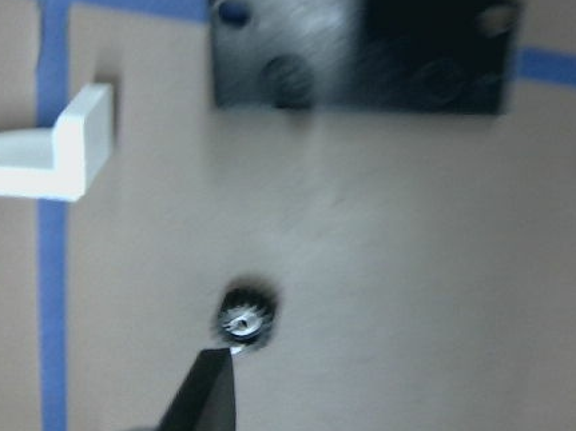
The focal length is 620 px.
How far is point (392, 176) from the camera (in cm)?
20.6
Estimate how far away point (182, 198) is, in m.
0.207
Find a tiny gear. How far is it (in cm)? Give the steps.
Location: (247, 314)
Endpoints: (245, 288), (245, 348)
Apparent size = 348 − 288 = 60 px
Physical size ≈ 2.1 cm
Distance from the camera = focal length × physical size ÷ apparent size = 620 × 2.1 ÷ 60 = 21.7 cm
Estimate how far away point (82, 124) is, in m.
0.170
